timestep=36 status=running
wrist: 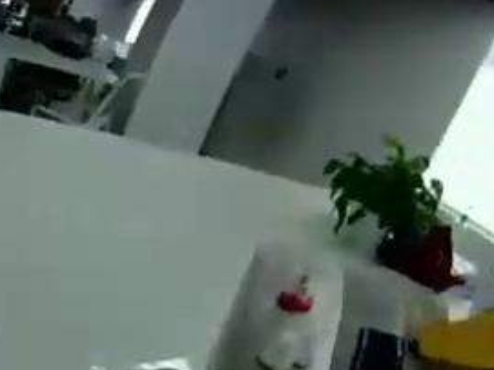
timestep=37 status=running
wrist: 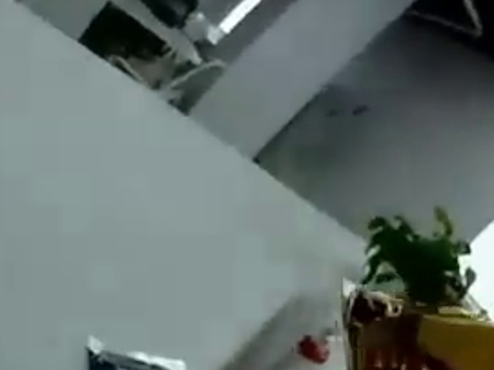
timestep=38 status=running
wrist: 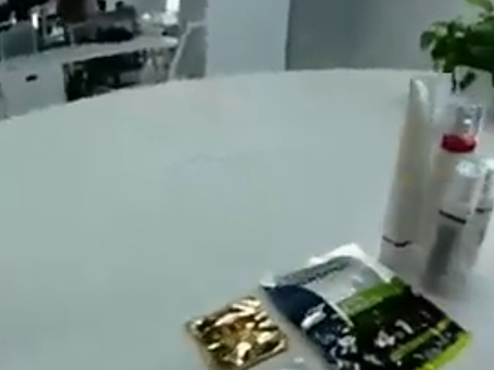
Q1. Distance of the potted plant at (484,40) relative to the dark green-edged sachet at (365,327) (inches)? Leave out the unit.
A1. 35.9

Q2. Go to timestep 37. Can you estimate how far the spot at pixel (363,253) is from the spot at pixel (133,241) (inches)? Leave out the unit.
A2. 48.2

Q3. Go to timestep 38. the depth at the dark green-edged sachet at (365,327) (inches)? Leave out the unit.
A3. 11.1

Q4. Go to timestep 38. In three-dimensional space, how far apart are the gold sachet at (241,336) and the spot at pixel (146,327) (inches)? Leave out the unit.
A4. 3.2

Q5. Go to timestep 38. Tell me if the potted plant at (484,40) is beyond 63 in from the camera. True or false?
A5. False

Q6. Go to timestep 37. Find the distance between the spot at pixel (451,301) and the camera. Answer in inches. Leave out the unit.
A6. 35.7

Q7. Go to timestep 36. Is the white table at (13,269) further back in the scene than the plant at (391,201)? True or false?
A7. False

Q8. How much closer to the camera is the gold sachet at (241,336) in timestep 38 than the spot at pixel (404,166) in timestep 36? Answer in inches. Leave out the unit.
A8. 31.9

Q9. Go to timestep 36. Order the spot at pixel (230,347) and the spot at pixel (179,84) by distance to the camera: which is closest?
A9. spot at pixel (230,347)

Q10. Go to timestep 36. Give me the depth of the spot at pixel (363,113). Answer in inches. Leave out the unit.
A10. 115.7

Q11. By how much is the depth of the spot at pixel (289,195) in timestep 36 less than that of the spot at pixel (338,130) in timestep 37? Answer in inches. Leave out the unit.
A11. 87.9

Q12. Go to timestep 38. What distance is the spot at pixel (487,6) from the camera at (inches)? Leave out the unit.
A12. 35.1

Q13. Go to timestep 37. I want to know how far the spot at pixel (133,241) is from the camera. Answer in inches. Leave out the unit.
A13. 20.6

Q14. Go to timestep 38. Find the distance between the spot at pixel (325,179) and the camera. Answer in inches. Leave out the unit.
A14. 20.8

